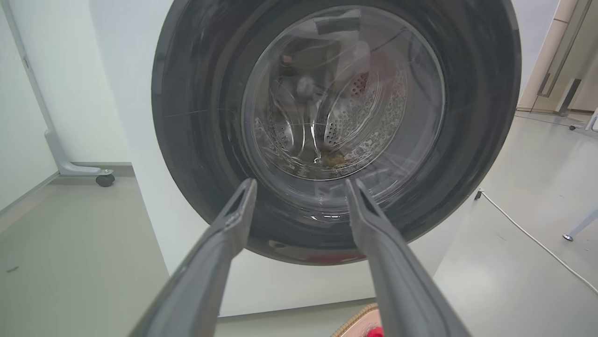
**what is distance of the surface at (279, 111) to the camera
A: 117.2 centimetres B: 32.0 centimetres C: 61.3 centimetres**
B

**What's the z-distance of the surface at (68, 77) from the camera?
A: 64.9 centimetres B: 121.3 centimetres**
A

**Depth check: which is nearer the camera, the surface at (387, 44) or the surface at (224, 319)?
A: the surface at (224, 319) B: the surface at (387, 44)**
B

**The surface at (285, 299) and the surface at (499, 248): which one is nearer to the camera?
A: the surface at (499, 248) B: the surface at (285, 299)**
B

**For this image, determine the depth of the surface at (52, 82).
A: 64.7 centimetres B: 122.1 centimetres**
A

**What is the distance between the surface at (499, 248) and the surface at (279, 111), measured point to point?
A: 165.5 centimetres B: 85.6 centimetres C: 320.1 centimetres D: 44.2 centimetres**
B

